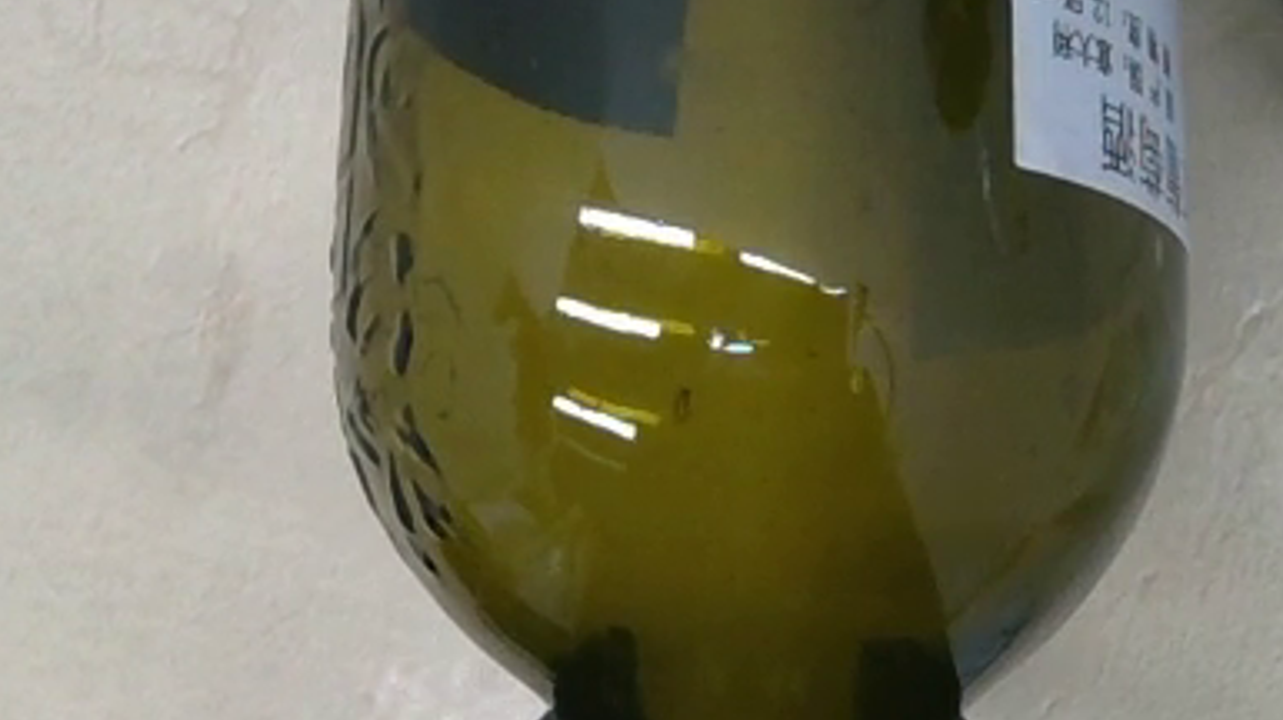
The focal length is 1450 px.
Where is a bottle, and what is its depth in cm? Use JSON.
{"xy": [761, 235], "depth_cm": 9.7}
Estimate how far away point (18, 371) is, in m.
0.251
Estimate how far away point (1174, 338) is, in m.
0.117
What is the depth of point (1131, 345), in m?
0.111
